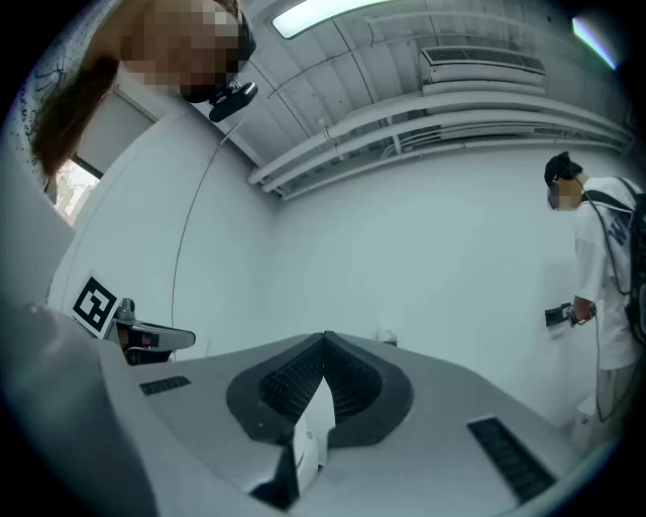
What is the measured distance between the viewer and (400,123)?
85.8 centimetres

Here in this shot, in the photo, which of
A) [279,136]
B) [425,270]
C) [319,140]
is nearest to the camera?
[425,270]

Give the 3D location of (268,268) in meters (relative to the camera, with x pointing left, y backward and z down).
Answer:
(0.531, -1.431, 0.100)

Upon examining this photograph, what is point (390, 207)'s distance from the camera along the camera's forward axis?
1.052 meters

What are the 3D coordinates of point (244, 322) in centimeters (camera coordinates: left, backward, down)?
(65.5, -112.9, 53.9)

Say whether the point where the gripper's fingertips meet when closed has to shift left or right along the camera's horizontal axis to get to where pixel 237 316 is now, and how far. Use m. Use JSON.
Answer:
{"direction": "left", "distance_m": 0.683}

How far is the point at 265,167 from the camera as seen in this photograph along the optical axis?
124.6 cm

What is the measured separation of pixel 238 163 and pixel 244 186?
0.895 feet

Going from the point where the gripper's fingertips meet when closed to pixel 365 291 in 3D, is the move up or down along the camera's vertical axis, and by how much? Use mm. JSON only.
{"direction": "down", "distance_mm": 157}

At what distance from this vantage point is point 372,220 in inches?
42.57

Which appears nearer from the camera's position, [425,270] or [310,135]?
[425,270]

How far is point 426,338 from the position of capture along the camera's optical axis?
25.99 inches

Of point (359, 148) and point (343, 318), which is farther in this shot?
point (359, 148)

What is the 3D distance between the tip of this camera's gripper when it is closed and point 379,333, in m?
0.826

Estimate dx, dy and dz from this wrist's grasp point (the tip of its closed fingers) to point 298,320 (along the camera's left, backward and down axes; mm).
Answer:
(180, -964, 412)

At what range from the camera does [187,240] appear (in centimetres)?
84.7

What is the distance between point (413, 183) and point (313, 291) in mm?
1143

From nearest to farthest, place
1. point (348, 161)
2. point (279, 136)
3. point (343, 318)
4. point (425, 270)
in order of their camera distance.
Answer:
1. point (425, 270)
2. point (343, 318)
3. point (279, 136)
4. point (348, 161)

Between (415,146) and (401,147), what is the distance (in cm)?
14.3

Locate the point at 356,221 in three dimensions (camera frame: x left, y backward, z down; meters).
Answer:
(-0.257, -1.148, -0.280)

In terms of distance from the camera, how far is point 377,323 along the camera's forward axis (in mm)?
818

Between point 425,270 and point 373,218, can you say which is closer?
point 425,270

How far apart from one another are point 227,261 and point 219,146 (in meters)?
1.119

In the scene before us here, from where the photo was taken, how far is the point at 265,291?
1.337m

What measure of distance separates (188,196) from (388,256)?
1492 mm

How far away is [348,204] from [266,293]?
1.070 m

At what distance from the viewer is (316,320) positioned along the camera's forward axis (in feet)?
3.289
